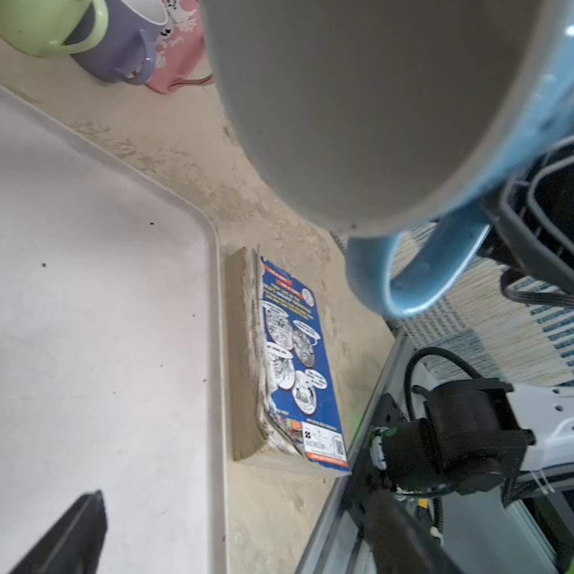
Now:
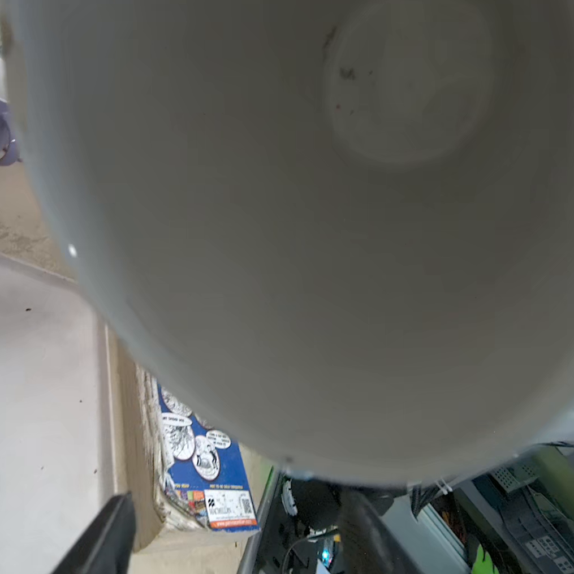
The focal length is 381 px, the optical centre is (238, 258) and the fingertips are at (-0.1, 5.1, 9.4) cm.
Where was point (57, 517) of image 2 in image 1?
[172, 411]
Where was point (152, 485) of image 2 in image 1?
[256, 404]
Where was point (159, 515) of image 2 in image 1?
[261, 432]
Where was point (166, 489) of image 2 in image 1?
[269, 410]
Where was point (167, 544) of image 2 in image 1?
[266, 461]
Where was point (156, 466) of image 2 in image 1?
[260, 388]
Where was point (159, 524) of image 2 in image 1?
[262, 440]
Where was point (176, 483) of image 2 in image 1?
[277, 408]
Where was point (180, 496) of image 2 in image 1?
[281, 421]
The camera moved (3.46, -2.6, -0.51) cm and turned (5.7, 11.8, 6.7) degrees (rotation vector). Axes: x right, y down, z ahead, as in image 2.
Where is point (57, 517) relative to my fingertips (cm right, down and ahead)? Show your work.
Match in image 1: (172, 411)
Lens distortion: small
With the camera's turn undone = (172, 411) rotated by (-5.7, -11.8, -6.7) degrees = (105, 480)
Disparity in x = 105 − 57 = 48 px
Pixels from centre = 105 − 238 = -133 px
Depth = (focal length × move right − pixels from centre × move ahead) ÷ disparity = (381 × 3.46 − (-133) × (-0.51)) ÷ 48 = (1318.26 − 67.83) ÷ 48 = 1250.43 ÷ 48 = 26.1 cm
Right of the camera ≈ -12.3 cm
Down from the camera ≈ 16.6 cm
Offset = (right, down, depth) − fingertips = (-12.3, 16.6, 26.1) − (-0.1, 5.1, 9.4) = (-12.2, 11.5, 16.7) cm
Between the fingers? no
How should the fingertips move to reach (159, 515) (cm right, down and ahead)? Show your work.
Match in image 1: (261, 432)
Lens distortion: small
With the camera's turn undone = (261, 432) rotated by (-5.7, -11.8, -6.7) degrees = (205, 481)
Disparity in x = 205 − 159 = 46 px
Pixels from centre = 205 − 238 = -33 px
Depth = (focal length × move right − pixels from centre × move ahead) ÷ disparity = (381 × 3.46 − (-33) × (-0.51)) ÷ 46 = (1318.26 − 16.83) ÷ 46 = 1301.43 ÷ 46 = 28.3 cm
Right of the camera ≈ -5.8 cm
Down from the camera ≈ 17.9 cm
Offset = (right, down, depth) − fingertips = (-5.8, 17.9, 28.3) − (-0.1, 5.1, 9.4) = (-5.7, 12.8, 18.9) cm
Between the fingers? no
